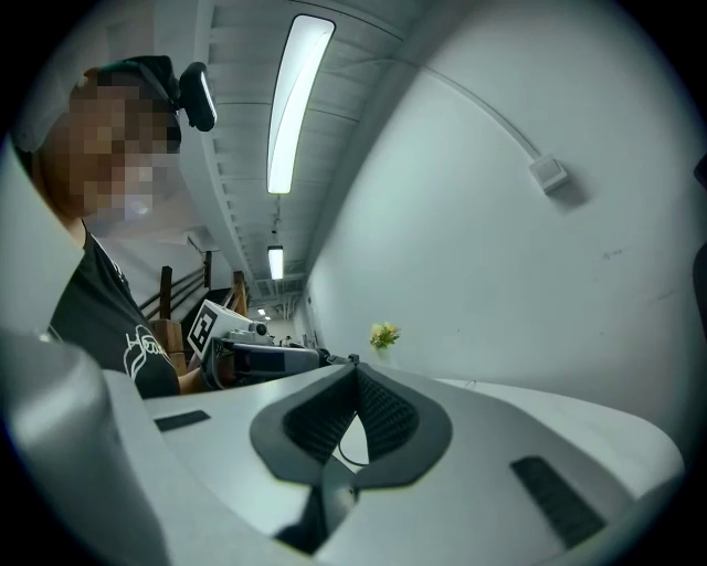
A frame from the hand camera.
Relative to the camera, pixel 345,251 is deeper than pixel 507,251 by 1.16 m.
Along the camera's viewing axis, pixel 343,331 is 1.90 m out.
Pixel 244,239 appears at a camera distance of 2.16 m.
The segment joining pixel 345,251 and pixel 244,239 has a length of 1.67 m.
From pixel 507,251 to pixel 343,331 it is 1.74 m.
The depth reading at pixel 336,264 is 1.82 m.
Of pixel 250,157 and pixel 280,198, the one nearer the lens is pixel 250,157.
